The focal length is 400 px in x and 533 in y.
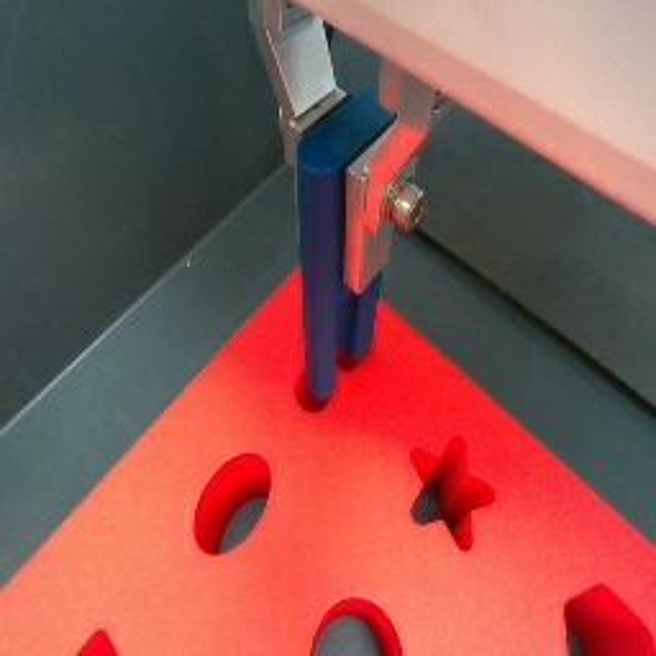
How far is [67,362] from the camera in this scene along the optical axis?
255mm

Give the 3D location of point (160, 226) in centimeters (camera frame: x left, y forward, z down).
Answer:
(11.1, 27.6, -5.2)

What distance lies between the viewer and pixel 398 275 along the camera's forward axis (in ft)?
0.953

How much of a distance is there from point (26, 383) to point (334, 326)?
0.664 feet

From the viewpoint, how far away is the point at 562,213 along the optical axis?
0.827 ft

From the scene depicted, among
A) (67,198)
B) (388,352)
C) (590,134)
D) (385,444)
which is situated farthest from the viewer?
(67,198)

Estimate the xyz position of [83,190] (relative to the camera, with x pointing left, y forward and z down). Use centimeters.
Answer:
(14.0, 23.4, -6.1)

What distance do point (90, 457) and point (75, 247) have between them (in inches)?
3.73

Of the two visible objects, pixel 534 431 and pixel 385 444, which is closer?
pixel 385 444

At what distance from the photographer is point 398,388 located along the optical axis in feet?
0.643

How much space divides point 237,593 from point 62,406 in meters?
0.159

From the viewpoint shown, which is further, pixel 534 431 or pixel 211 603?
pixel 534 431

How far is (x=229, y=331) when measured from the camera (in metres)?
0.268

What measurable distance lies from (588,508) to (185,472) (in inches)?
6.93

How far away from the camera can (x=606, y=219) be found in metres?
0.241

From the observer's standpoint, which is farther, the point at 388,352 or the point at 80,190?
the point at 80,190

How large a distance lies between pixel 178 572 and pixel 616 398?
0.263 metres

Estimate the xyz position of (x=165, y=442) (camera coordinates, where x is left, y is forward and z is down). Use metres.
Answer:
(0.071, 0.183, 0.039)

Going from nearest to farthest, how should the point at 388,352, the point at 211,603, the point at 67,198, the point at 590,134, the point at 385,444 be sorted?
1. the point at 590,134
2. the point at 211,603
3. the point at 385,444
4. the point at 388,352
5. the point at 67,198

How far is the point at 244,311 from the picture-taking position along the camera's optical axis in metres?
0.276

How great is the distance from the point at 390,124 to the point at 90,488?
21.4 cm

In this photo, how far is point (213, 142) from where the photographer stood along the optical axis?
0.287m

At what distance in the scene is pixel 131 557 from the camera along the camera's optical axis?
0.531 feet
